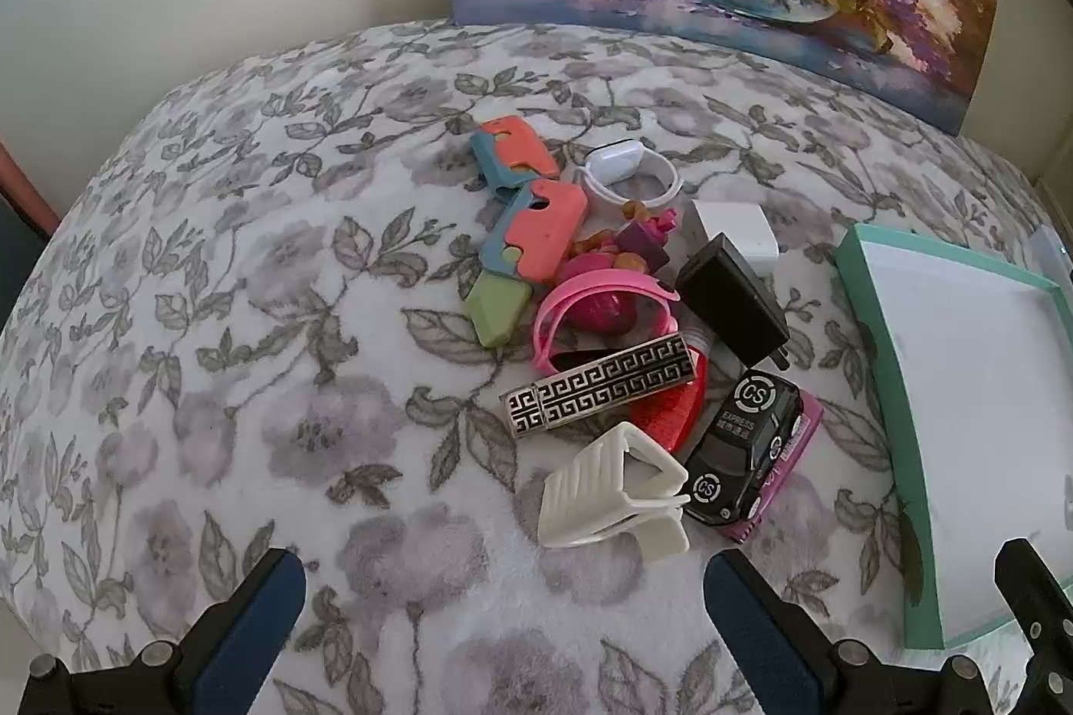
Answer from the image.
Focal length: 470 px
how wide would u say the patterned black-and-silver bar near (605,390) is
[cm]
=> roughly 2.0 centimetres
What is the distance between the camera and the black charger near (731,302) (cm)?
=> Roughly 17.8 centimetres.
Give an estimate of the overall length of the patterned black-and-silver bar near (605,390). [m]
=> It measures roughly 0.079 metres.
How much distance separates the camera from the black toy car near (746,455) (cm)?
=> 16.3 centimetres.
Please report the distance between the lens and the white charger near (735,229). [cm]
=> Roughly 20.6 centimetres from the viewpoint.
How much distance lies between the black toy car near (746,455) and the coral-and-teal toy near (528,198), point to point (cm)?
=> I'd say 17.0 centimetres.
